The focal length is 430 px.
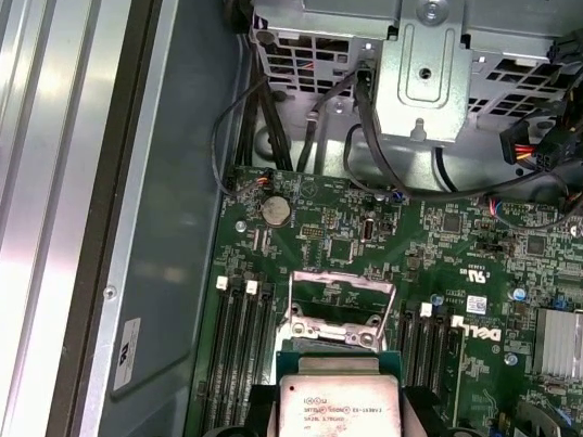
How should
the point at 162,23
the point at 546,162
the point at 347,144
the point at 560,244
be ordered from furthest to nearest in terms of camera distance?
the point at 560,244 → the point at 347,144 → the point at 546,162 → the point at 162,23

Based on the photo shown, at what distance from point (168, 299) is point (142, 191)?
0.093 metres

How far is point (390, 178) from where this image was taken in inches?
10.27

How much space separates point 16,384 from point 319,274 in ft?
0.827

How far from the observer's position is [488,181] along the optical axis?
31.1 centimetres

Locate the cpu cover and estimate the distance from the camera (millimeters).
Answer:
(342, 297), 297 millimeters

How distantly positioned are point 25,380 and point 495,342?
0.349 metres

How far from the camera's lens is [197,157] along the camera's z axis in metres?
0.251

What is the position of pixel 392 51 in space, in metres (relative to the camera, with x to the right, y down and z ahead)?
(0.054, -0.090, 0.228)

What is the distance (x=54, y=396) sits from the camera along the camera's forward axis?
0.154 meters

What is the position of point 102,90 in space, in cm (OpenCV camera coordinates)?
(-15.5, -10.5, 35.4)

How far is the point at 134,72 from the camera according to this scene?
16.6cm

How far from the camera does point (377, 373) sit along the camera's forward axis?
0.148 m

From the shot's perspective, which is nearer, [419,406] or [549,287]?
[419,406]

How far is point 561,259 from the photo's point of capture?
0.287m

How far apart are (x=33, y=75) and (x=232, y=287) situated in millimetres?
253

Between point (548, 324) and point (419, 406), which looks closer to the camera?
point (419, 406)

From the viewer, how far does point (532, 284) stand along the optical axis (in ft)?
0.942
